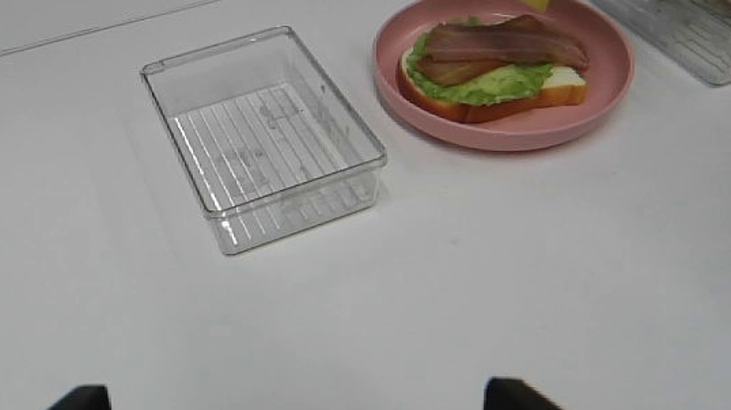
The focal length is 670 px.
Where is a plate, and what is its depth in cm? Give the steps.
Pixel: (542, 126)
Opposite edges: (374, 69), (633, 69)
Apparent size = 633 − 374 = 259 px
True size ≈ 20.3 cm
Depth = focal length × true size ÷ apparent size = 670 × 20.3 ÷ 259 = 52.5 cm
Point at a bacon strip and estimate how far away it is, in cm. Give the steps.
Pixel: (521, 38)
Opposite edges: (430, 35), (581, 44)
Apparent size = √((581 − 430)² + (44 − 35)²) = 151 px
True size ≈ 12.5 cm
Depth = focal length × true size ÷ apparent size = 670 × 12.5 ÷ 151 = 55.5 cm
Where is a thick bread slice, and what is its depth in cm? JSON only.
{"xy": [563, 88], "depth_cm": 53.6}
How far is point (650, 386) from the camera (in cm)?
39.0
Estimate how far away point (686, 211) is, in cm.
47.5
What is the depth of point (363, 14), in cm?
66.6
